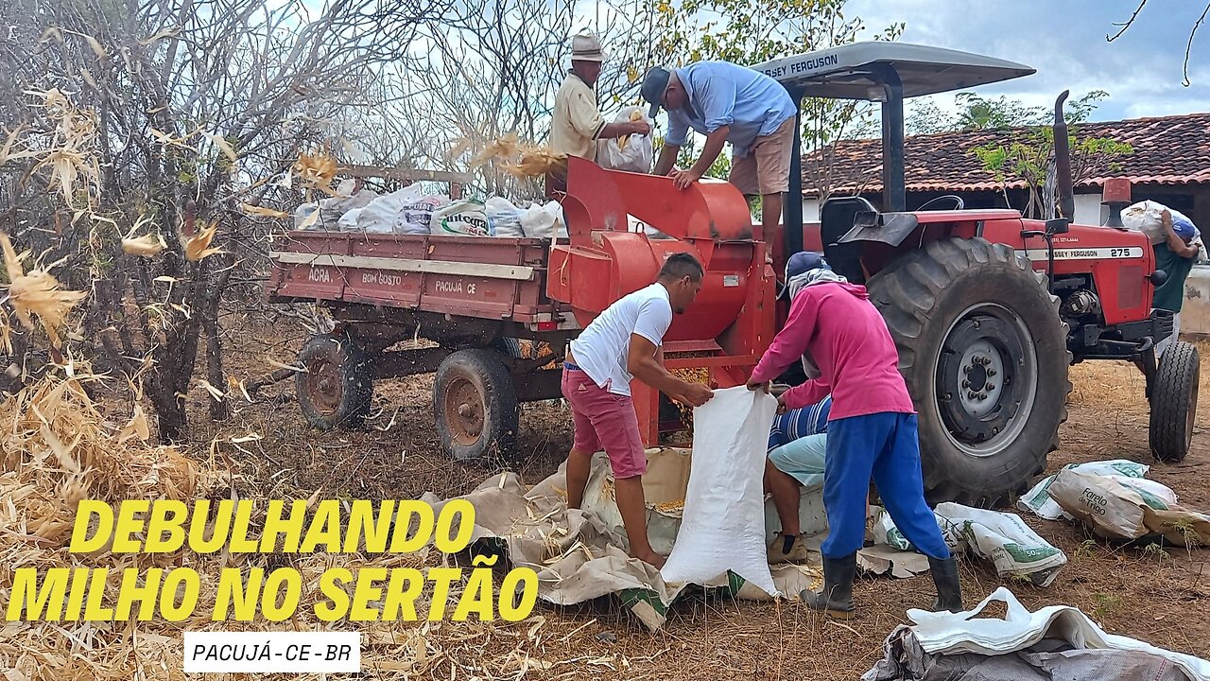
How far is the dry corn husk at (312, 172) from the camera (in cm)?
586.3
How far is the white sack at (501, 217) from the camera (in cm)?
629.7
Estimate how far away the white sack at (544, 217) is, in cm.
615.6
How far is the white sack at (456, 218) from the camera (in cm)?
644.5
